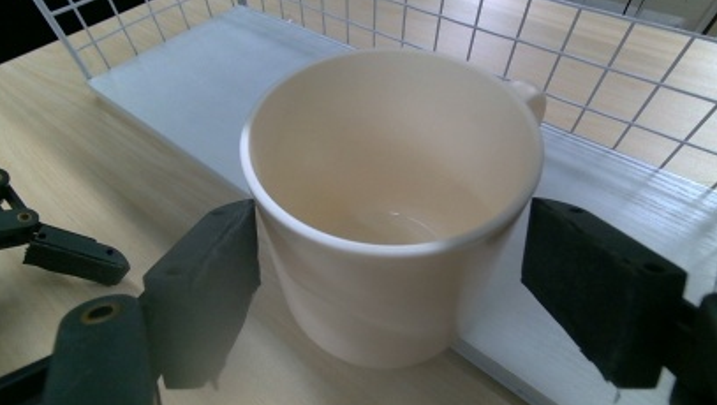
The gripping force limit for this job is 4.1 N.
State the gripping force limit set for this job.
4.1 N

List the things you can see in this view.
A cream mug, black gripper fingers, a wire mesh rack with a pale flat base, and a light wood-look tabletop.

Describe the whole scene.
A cream mug sits between two black gripper fingers above a light wood-look surface. Behind it is a wire mesh rack with a pale, flat base, and part of another black jointed mechanism shows at the left edge.

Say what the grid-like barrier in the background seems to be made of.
Metal wire, possibly coated.

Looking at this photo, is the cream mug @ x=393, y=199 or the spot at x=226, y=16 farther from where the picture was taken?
the spot at x=226, y=16

